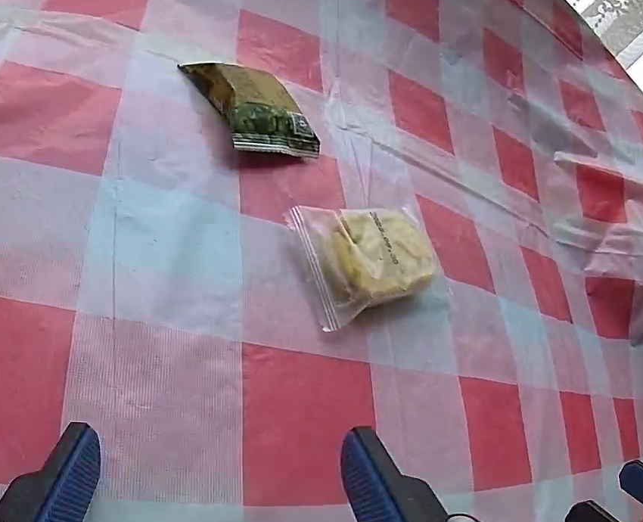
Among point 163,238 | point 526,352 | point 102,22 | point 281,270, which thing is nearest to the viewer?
point 163,238

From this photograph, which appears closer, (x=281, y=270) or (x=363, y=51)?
(x=281, y=270)

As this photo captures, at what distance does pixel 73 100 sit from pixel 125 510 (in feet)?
0.52

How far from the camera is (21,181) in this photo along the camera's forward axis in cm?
13.6

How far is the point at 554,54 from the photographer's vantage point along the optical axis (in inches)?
17.24

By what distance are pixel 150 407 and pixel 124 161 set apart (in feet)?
0.31

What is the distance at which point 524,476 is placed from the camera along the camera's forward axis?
8.29 inches

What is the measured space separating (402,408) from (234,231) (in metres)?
0.10

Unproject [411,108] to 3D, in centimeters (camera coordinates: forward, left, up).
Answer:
(31.6, -6.7, 10.8)

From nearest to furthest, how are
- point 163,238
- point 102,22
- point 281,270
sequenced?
point 163,238
point 281,270
point 102,22

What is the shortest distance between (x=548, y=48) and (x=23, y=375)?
1.780 ft

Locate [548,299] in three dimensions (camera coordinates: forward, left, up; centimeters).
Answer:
(31.7, -17.0, -2.4)

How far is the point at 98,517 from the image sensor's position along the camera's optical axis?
0.10 metres

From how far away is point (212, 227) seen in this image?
173 millimetres

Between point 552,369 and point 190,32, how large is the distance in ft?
0.98

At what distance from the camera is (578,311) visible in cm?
34.5

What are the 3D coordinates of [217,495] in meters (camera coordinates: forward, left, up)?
(0.123, 0.029, -0.069)

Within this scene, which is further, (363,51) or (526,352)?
(363,51)

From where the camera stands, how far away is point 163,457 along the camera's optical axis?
120 mm

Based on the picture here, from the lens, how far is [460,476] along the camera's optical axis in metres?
0.18

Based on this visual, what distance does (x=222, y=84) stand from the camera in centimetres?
20.3

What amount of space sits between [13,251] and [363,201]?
164 mm

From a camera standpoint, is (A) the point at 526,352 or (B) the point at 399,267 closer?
(B) the point at 399,267
